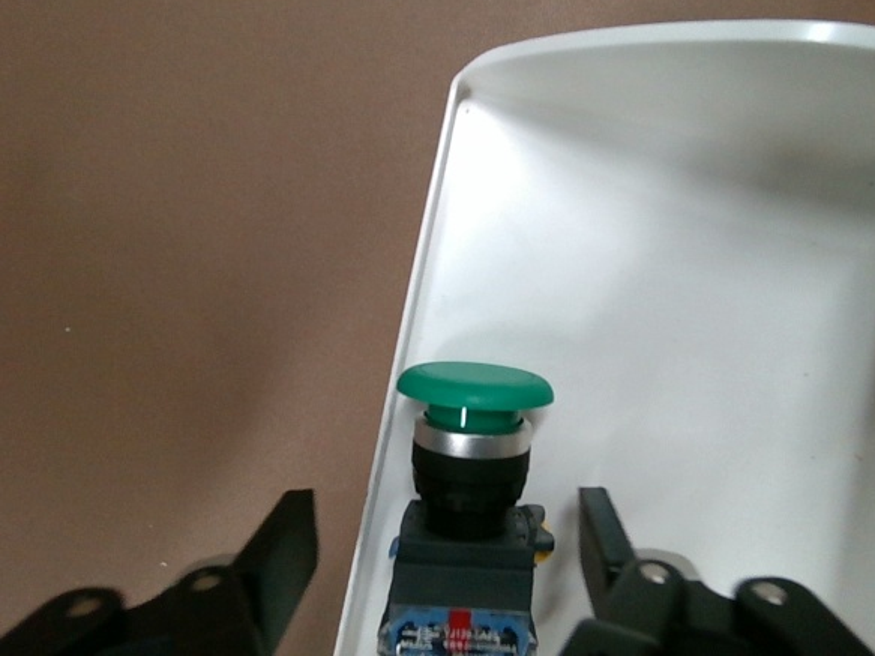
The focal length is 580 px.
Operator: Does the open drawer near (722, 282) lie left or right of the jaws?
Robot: Looks like right.
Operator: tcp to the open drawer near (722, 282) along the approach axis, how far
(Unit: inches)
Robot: That'd be 1.4 in.
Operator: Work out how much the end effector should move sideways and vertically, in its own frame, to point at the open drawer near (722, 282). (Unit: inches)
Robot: It's 3.6 in to the right and 2.4 in up in the gripper's frame.
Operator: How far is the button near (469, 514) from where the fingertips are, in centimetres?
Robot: I estimate 2.0 cm.
